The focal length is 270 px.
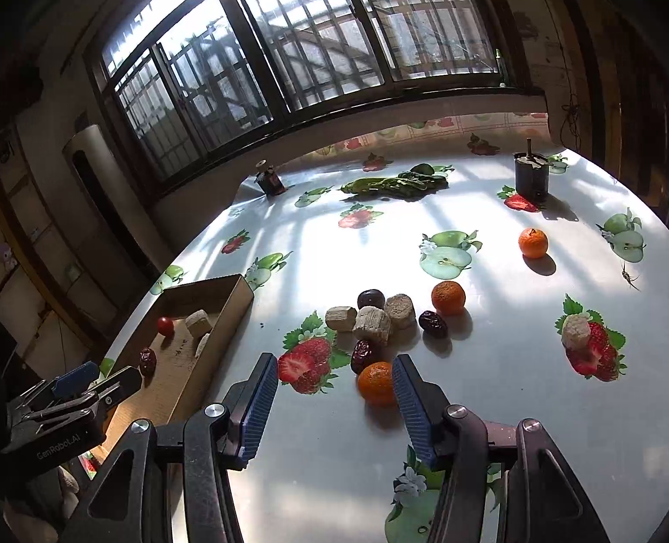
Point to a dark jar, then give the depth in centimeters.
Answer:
(270,179), 68.9 centimeters

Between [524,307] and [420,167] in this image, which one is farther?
[420,167]

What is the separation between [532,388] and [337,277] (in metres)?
0.242

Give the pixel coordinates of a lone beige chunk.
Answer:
[576,330]

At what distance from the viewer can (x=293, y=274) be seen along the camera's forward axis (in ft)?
1.176

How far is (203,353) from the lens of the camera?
0.808 ft

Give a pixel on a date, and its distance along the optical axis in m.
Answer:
[362,355], 0.205 m

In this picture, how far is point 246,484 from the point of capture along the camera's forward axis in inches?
6.09

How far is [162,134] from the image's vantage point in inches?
60.00

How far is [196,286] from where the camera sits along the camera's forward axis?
1.206 feet

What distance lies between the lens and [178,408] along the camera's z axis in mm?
198

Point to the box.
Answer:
(233,311)

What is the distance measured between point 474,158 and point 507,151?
0.330 ft

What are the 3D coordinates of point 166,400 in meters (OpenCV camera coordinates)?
(-0.204, 0.152, 0.246)

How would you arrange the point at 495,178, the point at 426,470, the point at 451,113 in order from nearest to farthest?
the point at 426,470 < the point at 495,178 < the point at 451,113

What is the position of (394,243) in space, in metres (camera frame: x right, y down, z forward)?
(0.077, -0.036, 0.335)

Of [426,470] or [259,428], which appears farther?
[426,470]

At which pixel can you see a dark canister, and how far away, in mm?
(530,178), 296 mm

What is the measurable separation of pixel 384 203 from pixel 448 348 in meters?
0.296

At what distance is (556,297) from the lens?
0.188 metres

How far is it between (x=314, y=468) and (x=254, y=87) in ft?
5.549

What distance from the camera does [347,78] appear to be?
1133 mm
